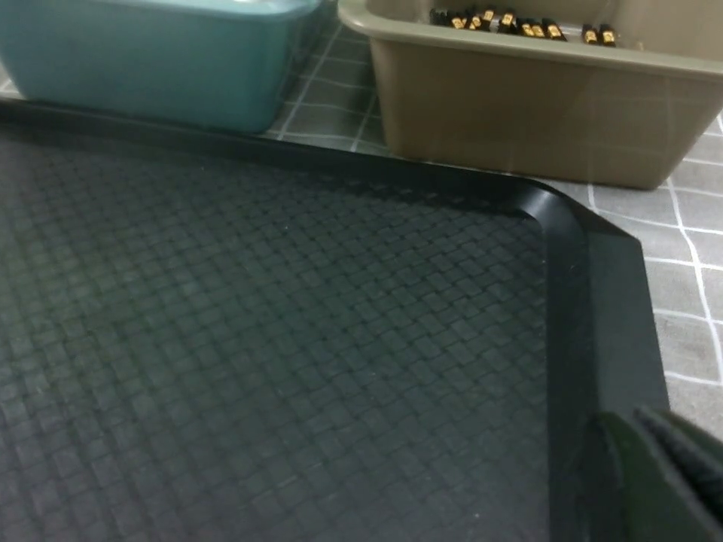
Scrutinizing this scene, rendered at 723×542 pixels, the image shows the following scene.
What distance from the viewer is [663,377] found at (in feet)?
0.811

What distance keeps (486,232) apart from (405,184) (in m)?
0.057

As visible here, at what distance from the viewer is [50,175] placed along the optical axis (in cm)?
37.8

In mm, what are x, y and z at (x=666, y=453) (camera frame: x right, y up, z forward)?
(42, -25, 92)

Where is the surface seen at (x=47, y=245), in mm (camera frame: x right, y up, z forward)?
(-149, 12, 331)

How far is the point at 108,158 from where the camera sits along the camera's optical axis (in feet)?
1.286

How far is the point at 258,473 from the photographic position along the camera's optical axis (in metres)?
0.237

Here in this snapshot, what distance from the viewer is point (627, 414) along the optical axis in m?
0.233

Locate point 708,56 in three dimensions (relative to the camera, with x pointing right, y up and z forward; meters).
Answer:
(0.201, 0.125, 0.395)

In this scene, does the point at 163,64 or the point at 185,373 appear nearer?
the point at 185,373

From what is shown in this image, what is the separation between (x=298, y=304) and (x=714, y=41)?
0.288 metres

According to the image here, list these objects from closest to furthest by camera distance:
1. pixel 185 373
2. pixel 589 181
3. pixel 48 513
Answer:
pixel 48 513
pixel 185 373
pixel 589 181

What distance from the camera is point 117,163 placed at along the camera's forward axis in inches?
15.28

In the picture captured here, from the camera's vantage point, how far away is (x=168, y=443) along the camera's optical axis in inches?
9.66

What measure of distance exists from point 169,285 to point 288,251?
2.25 inches

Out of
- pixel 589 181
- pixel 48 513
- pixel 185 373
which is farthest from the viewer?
pixel 589 181

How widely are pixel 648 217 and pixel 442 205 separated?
0.112 m

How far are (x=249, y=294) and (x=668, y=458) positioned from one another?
236 mm

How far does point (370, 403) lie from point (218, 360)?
6.5 centimetres

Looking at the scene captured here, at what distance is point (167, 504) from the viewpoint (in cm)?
22.7

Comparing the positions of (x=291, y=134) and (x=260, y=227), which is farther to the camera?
(x=291, y=134)

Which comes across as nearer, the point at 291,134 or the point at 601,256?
the point at 601,256

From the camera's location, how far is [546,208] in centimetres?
35.5
